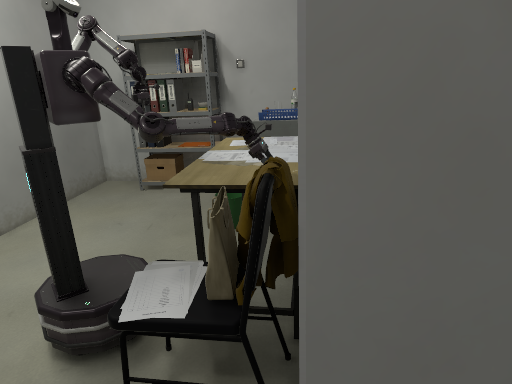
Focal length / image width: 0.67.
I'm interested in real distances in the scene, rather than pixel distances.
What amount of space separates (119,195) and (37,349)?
2.325 meters

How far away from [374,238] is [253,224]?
533 mm

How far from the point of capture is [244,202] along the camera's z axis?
3.508 ft

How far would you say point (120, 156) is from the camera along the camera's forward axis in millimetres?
4248

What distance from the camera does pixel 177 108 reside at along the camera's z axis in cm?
363.4

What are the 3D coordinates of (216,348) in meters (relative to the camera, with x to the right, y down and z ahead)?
(-0.177, 0.702, 1.565)

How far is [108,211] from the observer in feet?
10.882

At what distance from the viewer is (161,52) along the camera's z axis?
3.789 m

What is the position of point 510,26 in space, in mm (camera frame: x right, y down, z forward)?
(251, -163, 344)

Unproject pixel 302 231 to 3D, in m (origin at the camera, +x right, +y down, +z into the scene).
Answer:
(0.059, 0.050, 0.445)

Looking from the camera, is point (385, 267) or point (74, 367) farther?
point (74, 367)

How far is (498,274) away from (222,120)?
3.497 ft

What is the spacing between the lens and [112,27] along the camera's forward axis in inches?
148.91

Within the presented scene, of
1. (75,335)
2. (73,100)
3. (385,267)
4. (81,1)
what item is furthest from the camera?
(81,1)

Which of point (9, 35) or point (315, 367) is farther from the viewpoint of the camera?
point (9, 35)

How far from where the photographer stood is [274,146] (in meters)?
2.084

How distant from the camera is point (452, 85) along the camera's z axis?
0.368 metres

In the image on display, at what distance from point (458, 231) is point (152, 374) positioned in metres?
1.414

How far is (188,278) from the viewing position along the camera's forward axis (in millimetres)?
1280

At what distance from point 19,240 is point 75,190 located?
1.095 meters

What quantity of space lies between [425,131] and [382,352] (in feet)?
1.005

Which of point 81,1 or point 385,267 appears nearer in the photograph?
point 385,267

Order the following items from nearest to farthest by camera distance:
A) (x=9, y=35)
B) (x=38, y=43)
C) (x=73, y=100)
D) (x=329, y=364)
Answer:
(x=329, y=364) → (x=73, y=100) → (x=9, y=35) → (x=38, y=43)
